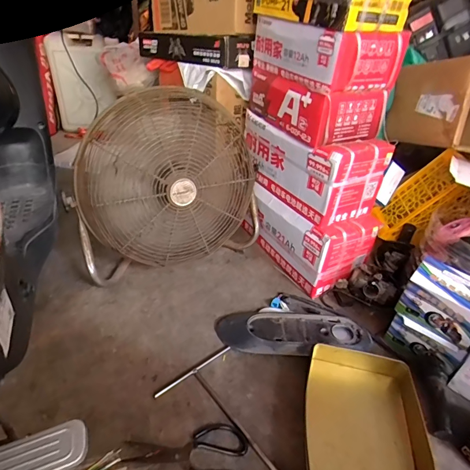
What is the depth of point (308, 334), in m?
0.820
